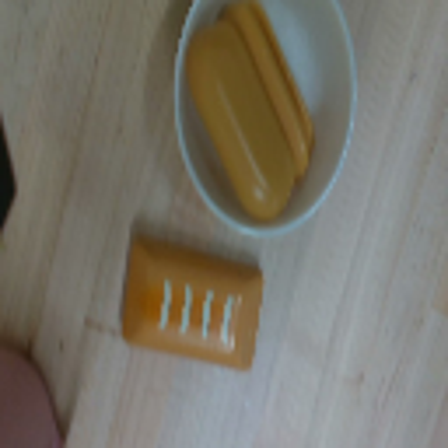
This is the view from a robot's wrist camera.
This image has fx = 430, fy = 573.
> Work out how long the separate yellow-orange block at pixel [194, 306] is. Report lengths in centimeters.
approximately 9.0 cm
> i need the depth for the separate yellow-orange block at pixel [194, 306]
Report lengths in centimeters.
approximately 29.0 cm
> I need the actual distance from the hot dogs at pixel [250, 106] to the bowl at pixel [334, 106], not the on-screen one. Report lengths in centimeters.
approximately 6.5 cm
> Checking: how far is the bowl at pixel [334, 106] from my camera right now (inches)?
approximately 11.6 in
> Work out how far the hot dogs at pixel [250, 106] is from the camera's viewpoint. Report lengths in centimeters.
approximately 26.7 cm
